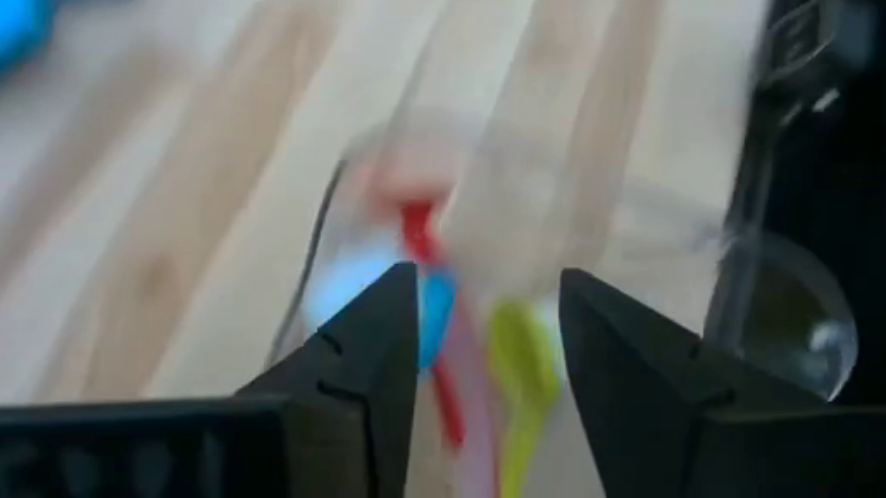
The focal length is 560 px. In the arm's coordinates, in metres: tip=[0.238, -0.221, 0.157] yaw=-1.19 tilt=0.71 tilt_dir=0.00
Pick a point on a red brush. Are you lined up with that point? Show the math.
Red brush: pixel (419, 238)
Spot straight below the gripper: (365, 332)
Offset right in the picture ~ 0.024 m
Offset up in the picture ~ 0.045 m
Picture right, in the arm's axes = (cos(yaw), sin(yaw)) = (cos(-1.19), sin(-1.19)) = (0.372, -0.928)
Picture up, in the arm's axes = (-sin(yaw), cos(yaw)) = (0.928, 0.372)
Move = offset right * picture right + offset up * picture up = 0.024 * (0.372, -0.928) + 0.045 * (0.928, 0.372) = (0.051, -0.006) m
New position = tip + move = (0.238, -0.221) + (0.051, -0.006) = (0.289, -0.227) m
Distance to move = sqrt(0.051**2 + (-0.006)**2) = 0.051 m
Lined up (within 0.02 m)? 0.051 >= 0.02, so no
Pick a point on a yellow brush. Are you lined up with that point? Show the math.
Yellow brush: pixel (517, 378)
Spot straight below the gripper: (365, 332)
Offset right in the picture ~ 0.074 m
Offset up in the picture ~ -0.021 m
Picture right, in the arm's axes = (cos(yaw), sin(yaw)) = (cos(-1.19), sin(-1.19)) = (0.372, -0.928)
Picture up, in the arm's axes = (-sin(yaw), cos(yaw)) = (0.928, 0.372)
Move = offset right * picture right + offset up * picture up = 0.074 * (0.372, -0.928) + (-0.021) * (0.928, 0.372) = (0.008, -0.076) m
New position = tip + move = (0.238, -0.221) + (0.008, -0.076) = (0.246, -0.297) m
Distance to move = sqrt(0.008**2 + (-0.076)**2) = 0.076 m
Lined up (within 0.02 m)? 0.076 >= 0.02, so no
